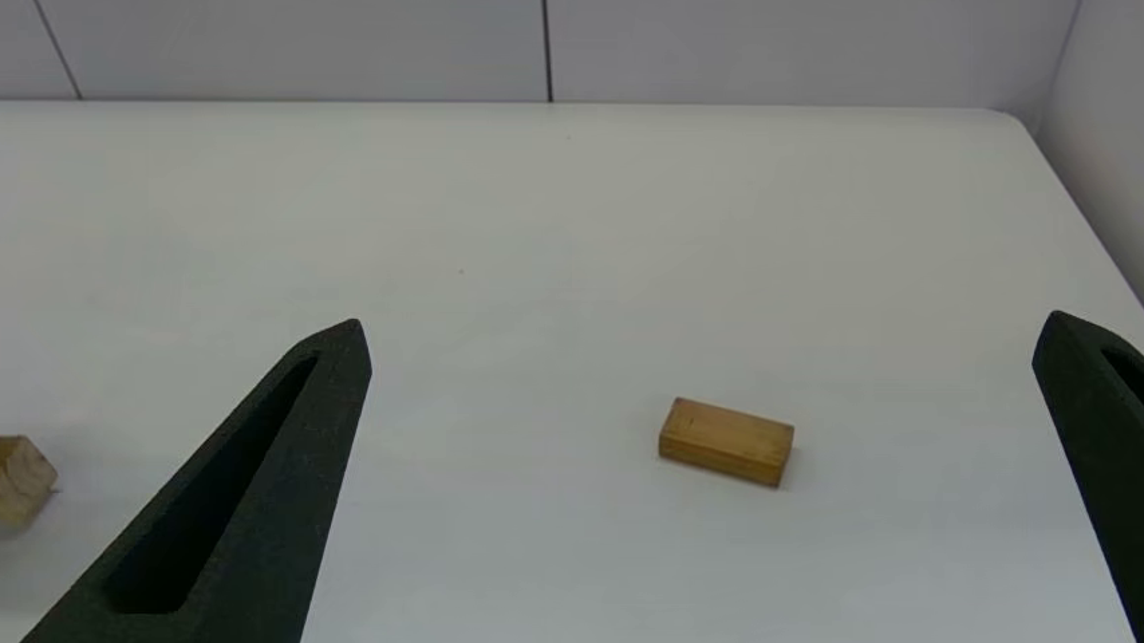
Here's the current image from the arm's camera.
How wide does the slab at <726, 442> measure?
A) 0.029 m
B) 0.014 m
A) 0.029 m
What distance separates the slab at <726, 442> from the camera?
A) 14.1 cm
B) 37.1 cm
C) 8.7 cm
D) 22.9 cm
B) 37.1 cm
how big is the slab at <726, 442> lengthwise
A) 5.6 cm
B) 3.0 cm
A) 5.6 cm
